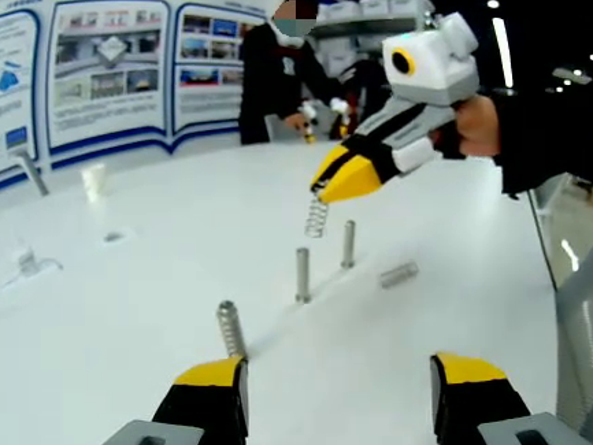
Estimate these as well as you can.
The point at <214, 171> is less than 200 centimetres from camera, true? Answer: yes
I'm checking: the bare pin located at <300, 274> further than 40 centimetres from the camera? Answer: no
